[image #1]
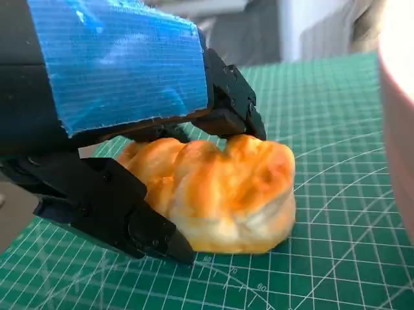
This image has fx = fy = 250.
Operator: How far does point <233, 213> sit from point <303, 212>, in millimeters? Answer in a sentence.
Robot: I get 52 mm.
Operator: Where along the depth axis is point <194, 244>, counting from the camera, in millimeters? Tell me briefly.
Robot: Depth: 122 mm.
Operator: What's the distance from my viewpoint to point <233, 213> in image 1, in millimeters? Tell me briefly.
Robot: About 111 mm from the camera.
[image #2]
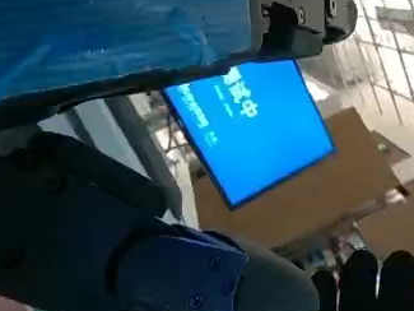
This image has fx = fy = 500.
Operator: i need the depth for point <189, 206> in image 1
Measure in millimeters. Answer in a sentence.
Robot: It's 114 mm away.
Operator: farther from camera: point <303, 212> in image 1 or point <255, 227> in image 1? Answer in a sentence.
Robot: Point <303, 212> in image 1, it's more distant.
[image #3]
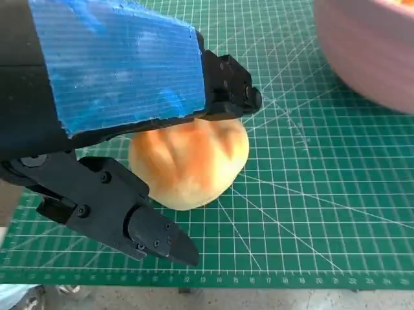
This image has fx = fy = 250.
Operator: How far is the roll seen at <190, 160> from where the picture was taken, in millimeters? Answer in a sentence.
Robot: It's about 141 mm away.
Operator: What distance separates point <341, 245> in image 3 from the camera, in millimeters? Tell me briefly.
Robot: Close to 156 mm.
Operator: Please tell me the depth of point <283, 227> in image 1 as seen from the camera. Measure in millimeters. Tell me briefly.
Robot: Roughly 115 mm.
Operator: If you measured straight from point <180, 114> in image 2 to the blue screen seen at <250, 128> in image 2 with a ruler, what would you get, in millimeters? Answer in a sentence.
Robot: The distance is about 199 mm.
